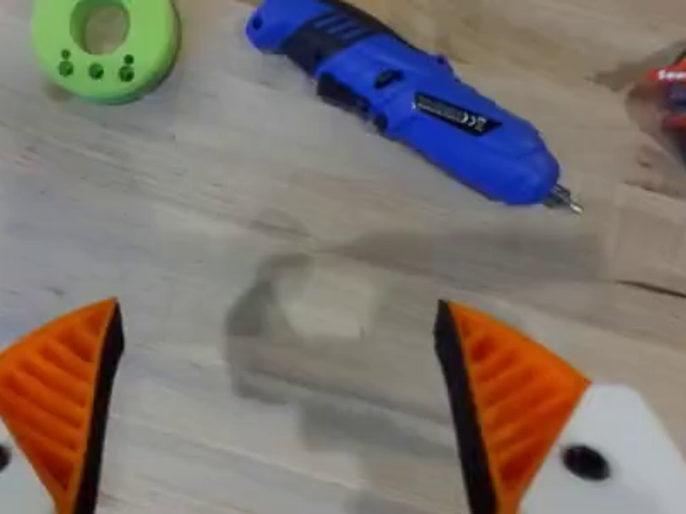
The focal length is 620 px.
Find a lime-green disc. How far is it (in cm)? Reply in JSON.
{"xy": [113, 77], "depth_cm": 38.3}
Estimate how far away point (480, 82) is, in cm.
39.3
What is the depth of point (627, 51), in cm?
38.7
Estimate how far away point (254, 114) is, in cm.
40.1
